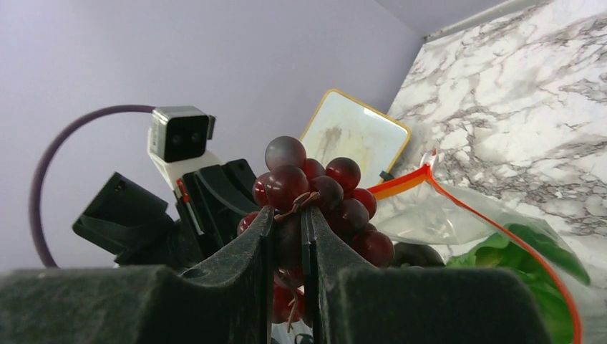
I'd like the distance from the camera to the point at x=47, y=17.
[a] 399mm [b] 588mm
b
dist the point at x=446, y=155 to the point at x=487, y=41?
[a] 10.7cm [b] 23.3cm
b
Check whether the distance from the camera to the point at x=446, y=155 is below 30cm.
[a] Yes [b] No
b
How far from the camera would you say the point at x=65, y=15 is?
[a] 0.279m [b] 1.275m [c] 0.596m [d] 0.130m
c
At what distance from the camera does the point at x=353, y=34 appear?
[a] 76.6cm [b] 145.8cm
a
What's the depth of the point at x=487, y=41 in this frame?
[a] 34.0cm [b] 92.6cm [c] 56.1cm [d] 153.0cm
c
